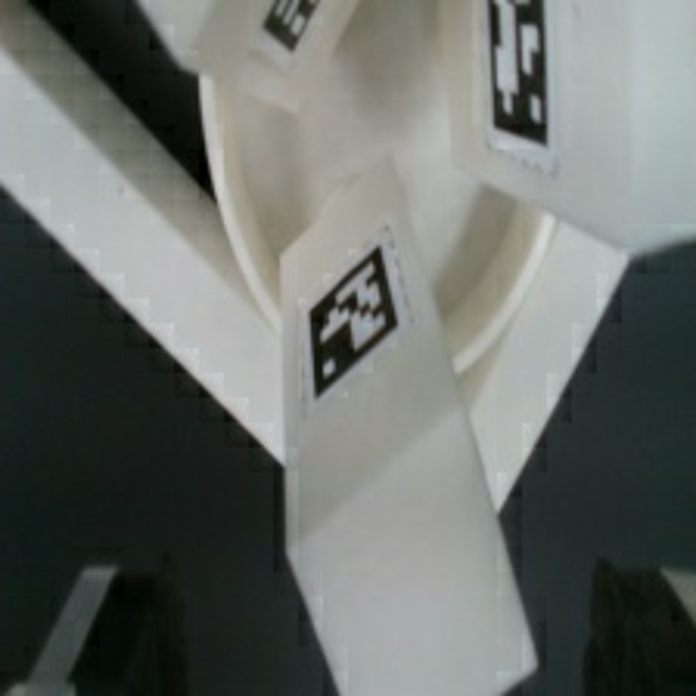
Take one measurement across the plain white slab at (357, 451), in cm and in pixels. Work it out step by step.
Actual span ≈ 3.7 cm
Opposite edges: (285, 472), (468, 421)
Span in the image = √((468 − 285)² + (472 − 421)²) = 190 px
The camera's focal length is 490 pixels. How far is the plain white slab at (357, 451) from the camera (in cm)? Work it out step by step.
Depth = focal length × actual span ÷ span in the image = 490 × 3.7 ÷ 190 = 9.5 cm
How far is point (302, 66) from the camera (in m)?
0.12
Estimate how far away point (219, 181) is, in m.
0.14
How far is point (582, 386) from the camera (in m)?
0.18
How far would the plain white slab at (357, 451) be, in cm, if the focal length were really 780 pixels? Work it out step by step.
Depth = focal length × actual span ÷ span in the image = 780 × 3.7 ÷ 190 = 15.2 cm
